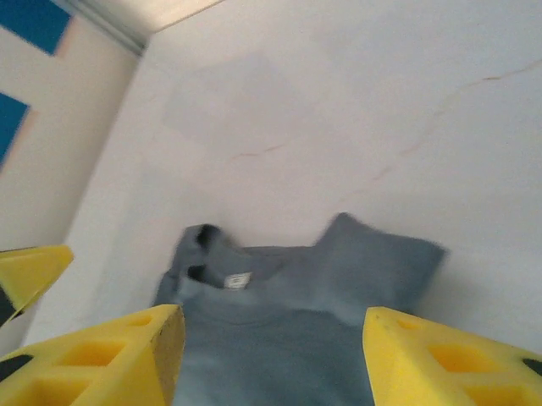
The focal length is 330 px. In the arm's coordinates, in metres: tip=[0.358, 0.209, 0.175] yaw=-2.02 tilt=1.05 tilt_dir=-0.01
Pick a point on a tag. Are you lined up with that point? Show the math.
Tag: pixel (237, 280)
Where the gripper would land if it went straight down: (424, 343)
Offset right in the picture ≈ -0.129 m
Offset up in the picture ≈ 0.049 m
Picture right, in the arm's axes = (cos(yaw), sin(yaw)) = (cos(-2.02), sin(-2.02)) = (-0.434, -0.901)
Picture up, in the arm's axes = (-sin(yaw), cos(yaw)) = (0.901, -0.434)
Move = offset right × picture right + offset up × picture up = -0.129 × (-0.434, -0.901) + 0.049 × (0.901, -0.434) = (0.100, 0.095) m
New position = tip + move = (0.358, 0.209) + (0.100, 0.095) = (0.458, 0.304) m
Distance to move = √(0.100² + 0.095²) = 0.138 m
Lined up (within 0.02 m)? 0.138 ≥ 0.02, so no
